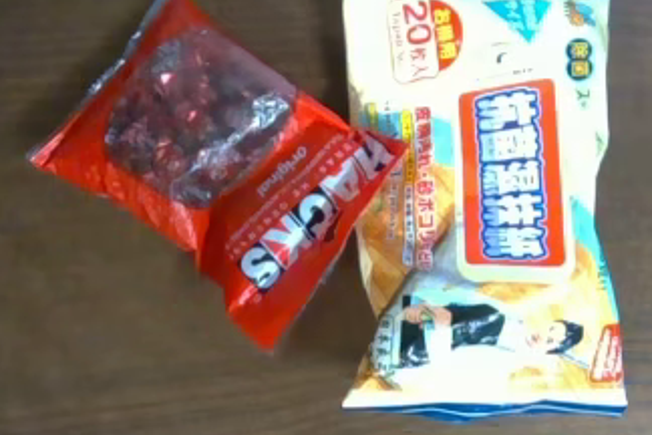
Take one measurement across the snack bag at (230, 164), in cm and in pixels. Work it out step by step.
Physical size ≈ 13.7 cm
Edge pixels: (112, 68), (339, 252)
Apparent size = √((339 - 112)² + (252 - 68)²) = 292 px
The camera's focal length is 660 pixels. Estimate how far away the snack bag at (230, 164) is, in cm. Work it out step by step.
Depth = focal length × physical size / apparent size = 660 × 13.7 / 292 = 31.0 cm
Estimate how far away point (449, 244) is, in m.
0.289
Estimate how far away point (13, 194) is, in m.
0.337
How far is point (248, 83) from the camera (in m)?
0.300
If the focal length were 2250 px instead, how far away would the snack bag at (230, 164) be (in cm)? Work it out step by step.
Depth = focal length × physical size / apparent size = 2250 × 13.7 / 292 = 105.6 cm
